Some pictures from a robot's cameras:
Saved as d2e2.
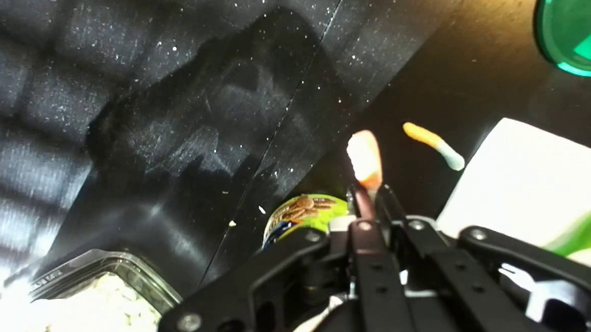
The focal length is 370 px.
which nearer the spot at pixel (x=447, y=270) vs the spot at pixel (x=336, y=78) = the spot at pixel (x=447, y=270)
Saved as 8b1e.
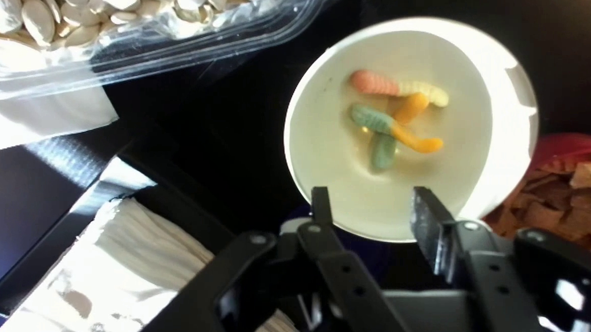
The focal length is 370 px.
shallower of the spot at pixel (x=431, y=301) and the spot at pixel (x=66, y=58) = the spot at pixel (x=431, y=301)
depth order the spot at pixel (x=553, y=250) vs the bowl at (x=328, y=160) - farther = the bowl at (x=328, y=160)
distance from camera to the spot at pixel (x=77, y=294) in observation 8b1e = 225 millimeters
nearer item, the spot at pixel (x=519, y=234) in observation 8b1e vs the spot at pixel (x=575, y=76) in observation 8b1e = the spot at pixel (x=519, y=234) in observation 8b1e
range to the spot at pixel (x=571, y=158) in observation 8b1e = 198 millimeters
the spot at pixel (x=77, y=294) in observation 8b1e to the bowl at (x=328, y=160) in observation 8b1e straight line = 170 millimeters
